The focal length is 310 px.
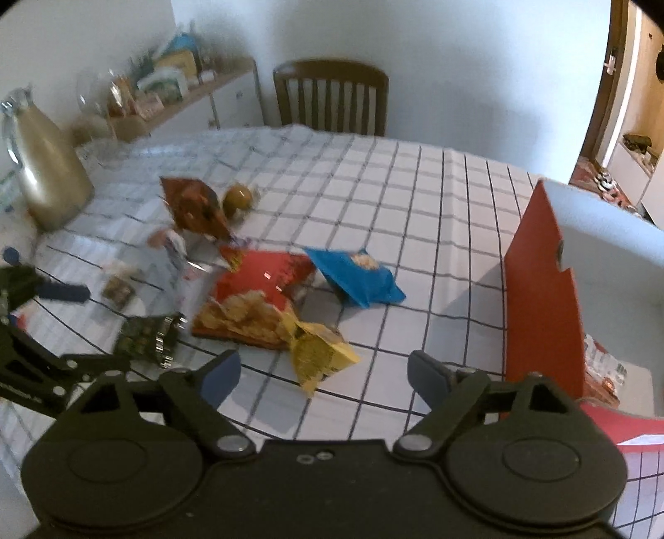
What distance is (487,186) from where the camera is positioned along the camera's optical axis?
1.296 feet

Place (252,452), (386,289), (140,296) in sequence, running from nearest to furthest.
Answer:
(252,452) < (386,289) < (140,296)

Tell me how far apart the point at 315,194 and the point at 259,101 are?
947 mm

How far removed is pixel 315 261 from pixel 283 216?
0.147 meters

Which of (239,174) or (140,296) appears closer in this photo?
(140,296)

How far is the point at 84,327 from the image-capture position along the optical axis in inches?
11.06

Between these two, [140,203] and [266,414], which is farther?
[140,203]

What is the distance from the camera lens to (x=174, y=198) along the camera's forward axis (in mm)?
313

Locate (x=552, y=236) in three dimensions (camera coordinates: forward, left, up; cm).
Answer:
(18.8, -17.3, 3.7)

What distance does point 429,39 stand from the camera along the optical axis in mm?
737

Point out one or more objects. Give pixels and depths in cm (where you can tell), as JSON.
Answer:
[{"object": "red chip bag", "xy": [257, 299], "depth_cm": 23.1}, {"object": "brown packet", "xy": [194, 207], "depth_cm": 29.6}, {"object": "open doorway", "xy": [623, 103]}, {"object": "blue packet", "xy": [356, 277], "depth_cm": 24.1}, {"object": "wooden chair", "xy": [332, 95], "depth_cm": 98.6}, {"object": "cluttered sideboard", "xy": [165, 95], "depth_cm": 68.4}]

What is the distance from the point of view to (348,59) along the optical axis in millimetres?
879

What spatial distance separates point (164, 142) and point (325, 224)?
0.480 meters

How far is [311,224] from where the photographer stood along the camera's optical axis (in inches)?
14.02

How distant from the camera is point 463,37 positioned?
27.17 inches

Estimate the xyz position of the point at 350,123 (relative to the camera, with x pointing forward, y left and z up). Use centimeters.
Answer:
(102.2, -8.5, 58.9)

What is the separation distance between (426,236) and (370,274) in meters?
0.127

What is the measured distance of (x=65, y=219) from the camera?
0.417 metres
